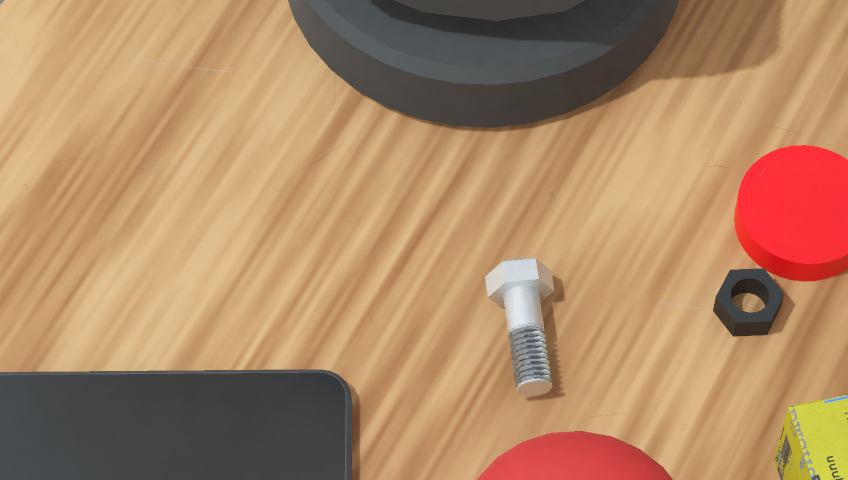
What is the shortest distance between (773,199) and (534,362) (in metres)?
0.100

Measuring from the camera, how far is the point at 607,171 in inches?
34.24

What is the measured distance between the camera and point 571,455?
750 mm

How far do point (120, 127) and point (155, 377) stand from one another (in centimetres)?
10.0

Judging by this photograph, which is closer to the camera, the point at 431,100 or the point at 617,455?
the point at 617,455

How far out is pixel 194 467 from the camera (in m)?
0.809

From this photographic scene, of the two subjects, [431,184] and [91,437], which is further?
[431,184]

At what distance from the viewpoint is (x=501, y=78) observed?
0.849 meters

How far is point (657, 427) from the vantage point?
2.704 ft

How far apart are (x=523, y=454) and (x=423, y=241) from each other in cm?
12.2

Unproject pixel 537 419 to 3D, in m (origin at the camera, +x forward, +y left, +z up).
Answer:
(0.826, -0.036, -0.057)

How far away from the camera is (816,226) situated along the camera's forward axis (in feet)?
2.772

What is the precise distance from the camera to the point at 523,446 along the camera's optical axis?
29.97 inches

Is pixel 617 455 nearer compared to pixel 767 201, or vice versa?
pixel 617 455

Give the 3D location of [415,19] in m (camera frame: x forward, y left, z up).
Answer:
(0.857, 0.003, 0.073)

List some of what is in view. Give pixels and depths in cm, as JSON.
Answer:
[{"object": "bolt", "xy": [524, 319], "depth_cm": 82.6}]

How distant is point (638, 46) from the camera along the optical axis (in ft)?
2.858

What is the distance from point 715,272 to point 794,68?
85mm
